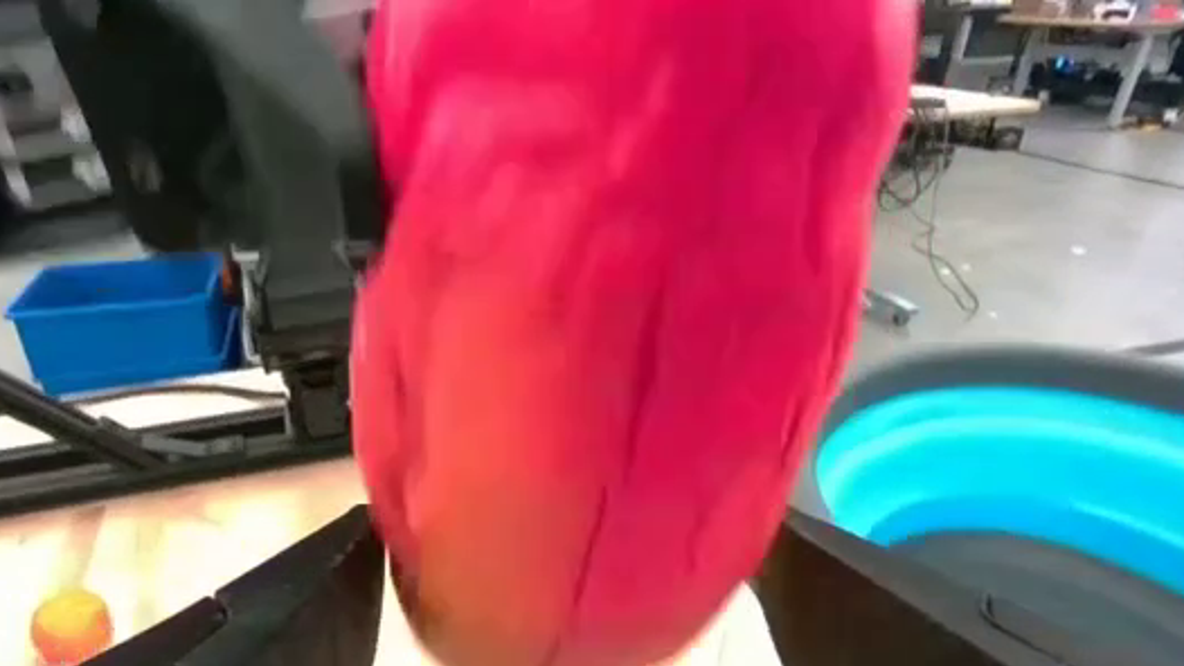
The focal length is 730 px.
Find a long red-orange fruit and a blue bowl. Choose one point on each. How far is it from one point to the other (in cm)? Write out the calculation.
Long red-orange fruit: at (635, 145), depth ≈ 5.9 cm
Blue bowl: at (1025, 442), depth ≈ 27.6 cm
Difference in the image plane ≈ 19.3 cm
Depth difference = 27.6 - 5.9 = 21.7 cm
Distance = sqrt(difference in the image plane^2 + depth difference^2) = sqrt(19.3^2 + 21.7^2) = 29.0 cm
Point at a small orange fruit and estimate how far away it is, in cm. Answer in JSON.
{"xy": [70, 617], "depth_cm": 42.9}
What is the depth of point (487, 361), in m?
0.07
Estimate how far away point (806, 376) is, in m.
0.07
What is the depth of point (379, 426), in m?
0.08
